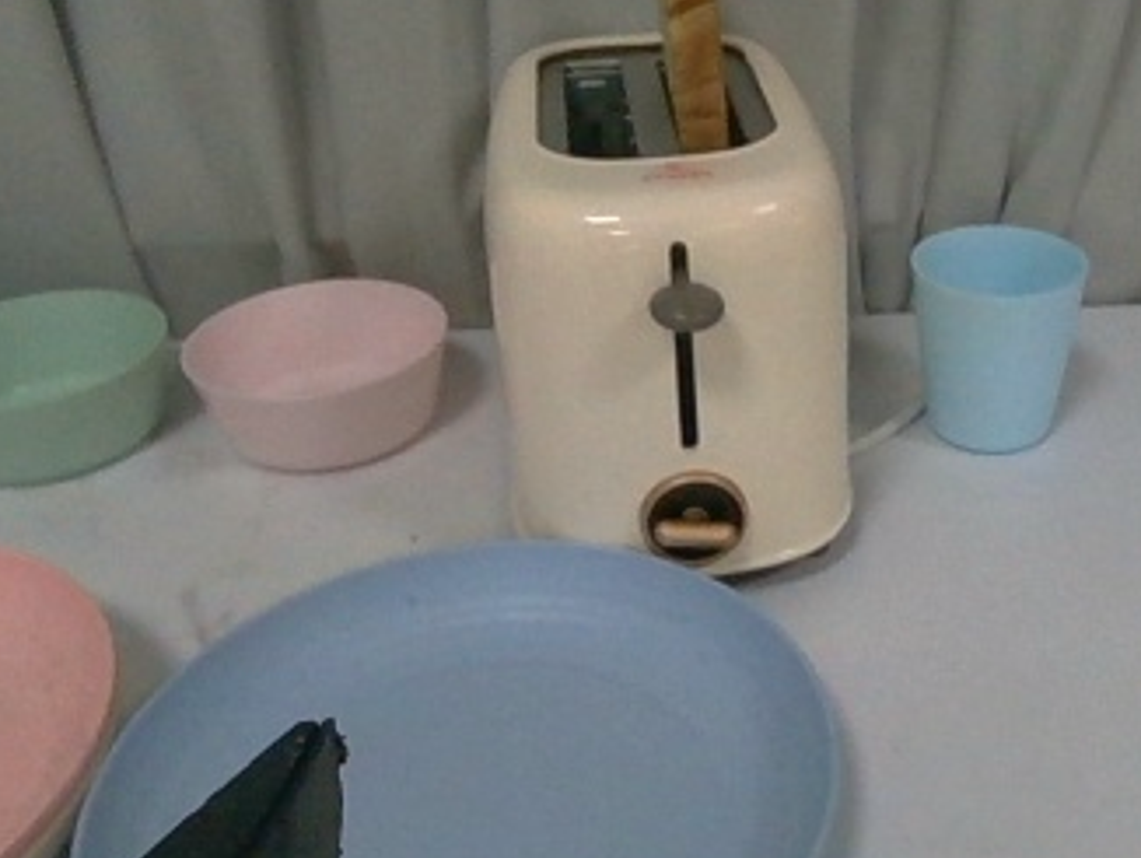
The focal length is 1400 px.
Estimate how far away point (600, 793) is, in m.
0.45
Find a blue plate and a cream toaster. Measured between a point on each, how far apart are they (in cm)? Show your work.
Blue plate: pixel (589, 740), depth ≈ 47.3 cm
Cream toaster: pixel (666, 278), depth ≈ 47.2 cm
Difference in the image plane ≈ 15.9 cm
Depth difference = 47.3 − 47.2 = 0.1 cm
Straight-line distance = √(difference in the image plane² + depth difference²) = √(15.9² + 0.1²) = 15.9 cm
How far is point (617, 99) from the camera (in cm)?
57.3
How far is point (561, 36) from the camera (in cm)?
64.1
